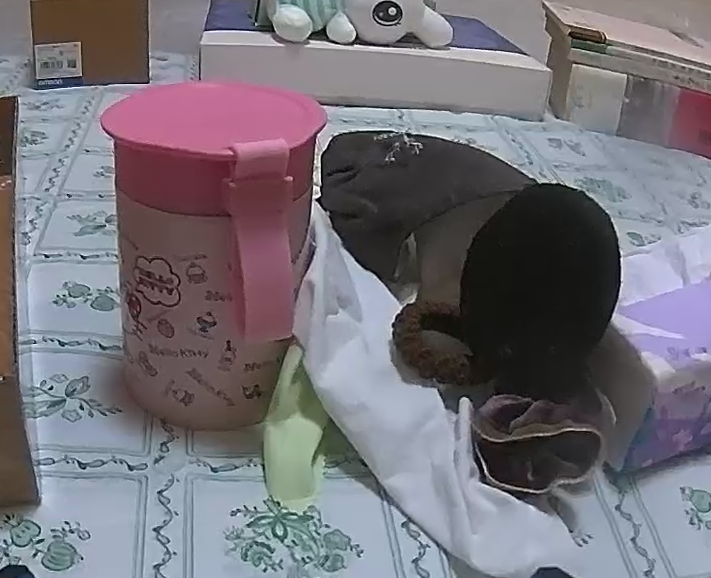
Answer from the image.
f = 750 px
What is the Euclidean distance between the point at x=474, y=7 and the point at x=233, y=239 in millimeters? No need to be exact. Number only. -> 1205
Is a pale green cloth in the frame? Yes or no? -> yes
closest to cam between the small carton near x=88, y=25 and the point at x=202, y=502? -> point at x=202, y=502
